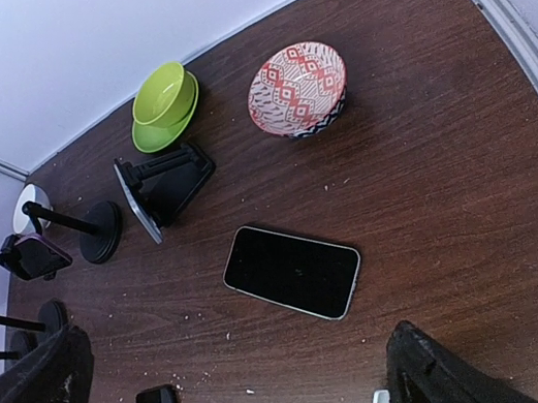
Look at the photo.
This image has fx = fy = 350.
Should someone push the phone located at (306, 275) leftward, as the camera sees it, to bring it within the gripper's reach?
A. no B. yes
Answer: B
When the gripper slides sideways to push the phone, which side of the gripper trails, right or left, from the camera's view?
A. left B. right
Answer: A
